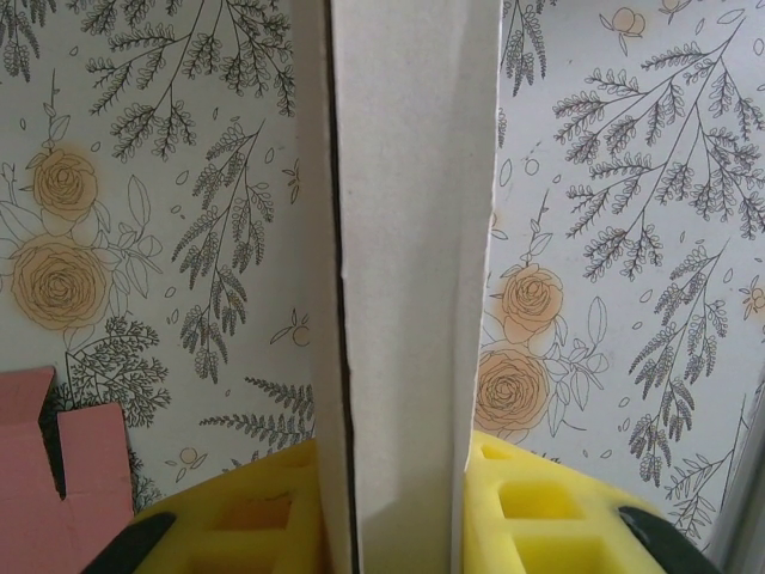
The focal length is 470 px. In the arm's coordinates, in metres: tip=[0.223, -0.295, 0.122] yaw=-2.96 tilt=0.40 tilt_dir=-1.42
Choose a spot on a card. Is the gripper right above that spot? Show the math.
Card: at (412, 239)
Where the gripper would land: (395, 458)
Error right in the picture ~ 0.003 m
Error up in the picture ~ 0.042 m
Picture right, in the arm's axes = (cos(yaw), sin(yaw)) = (cos(-2.96), sin(-2.96)) = (-0.984, -0.181)
Picture up, in the arm's axes = (-sin(yaw), cos(yaw)) = (0.181, -0.984)
Move = error right * picture right + error up * picture up = 0.003 * (-0.984, -0.181) + 0.042 * (0.181, -0.984) = (0.005, -0.042) m
Goal = tip + move = (0.223, -0.295) + (0.005, -0.042) = (0.228, -0.337) m
Length of the move = sqrt(0.005**2 + (-0.042)**2) = 0.042 m
Lined up (within 0.02 m)? 0.042 >= 0.02, so no
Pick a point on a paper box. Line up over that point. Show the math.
Paper box: at (54, 490)
Where the gripper would land: (395, 458)
Error right in the picture ~ -0.138 m
Error up in the picture ~ -0.051 m
Picture right, in the arm's axes = (cos(yaw), sin(yaw)) = (cos(-2.96), sin(-2.96)) = (-0.984, -0.181)
Picture up, in the arm's axes = (-sin(yaw), cos(yaw)) = (0.181, -0.984)
Move = error right * picture right + error up * picture up = -0.138 * (-0.984, -0.181) + (-0.051) * (0.181, -0.984) = (0.127, 0.075) m
Goal = tip + move = (0.223, -0.295) + (0.127, 0.075) = (0.350, -0.220) m
Length of the move = sqrt(0.127**2 + 0.075**2) = 0.147 m
Already lined up (within 0.02 m)? 0.147 >= 0.02, so no
